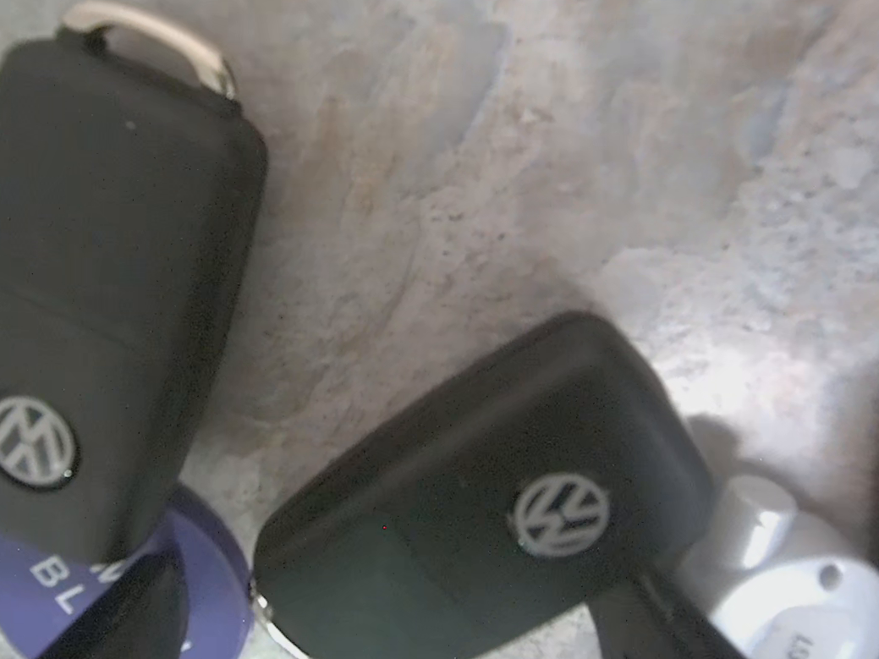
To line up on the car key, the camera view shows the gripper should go up.
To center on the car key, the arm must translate right.
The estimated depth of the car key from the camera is 0.071 m.
